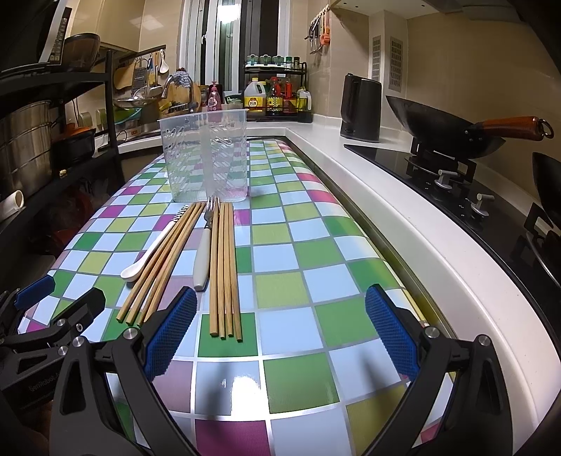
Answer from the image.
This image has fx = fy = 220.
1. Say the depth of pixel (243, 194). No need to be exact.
Looks like 36 cm.
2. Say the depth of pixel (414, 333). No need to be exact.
Looks like 7 cm.
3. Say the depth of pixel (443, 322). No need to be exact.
Looks like 14 cm.
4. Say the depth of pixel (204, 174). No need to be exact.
Looks like 34 cm.
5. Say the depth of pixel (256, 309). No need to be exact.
Looks like 18 cm.
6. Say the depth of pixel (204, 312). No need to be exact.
Looks like 18 cm.
